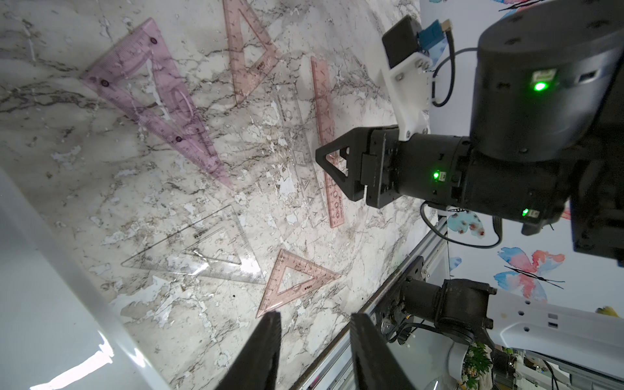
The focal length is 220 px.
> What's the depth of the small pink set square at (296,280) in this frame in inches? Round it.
10
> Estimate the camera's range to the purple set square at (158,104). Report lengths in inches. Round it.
7
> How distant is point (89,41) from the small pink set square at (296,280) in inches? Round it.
10
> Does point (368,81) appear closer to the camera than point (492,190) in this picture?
No
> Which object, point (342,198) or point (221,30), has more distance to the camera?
point (342,198)
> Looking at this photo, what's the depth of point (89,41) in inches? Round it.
6
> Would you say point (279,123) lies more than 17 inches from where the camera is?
No
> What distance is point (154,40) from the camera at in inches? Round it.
6
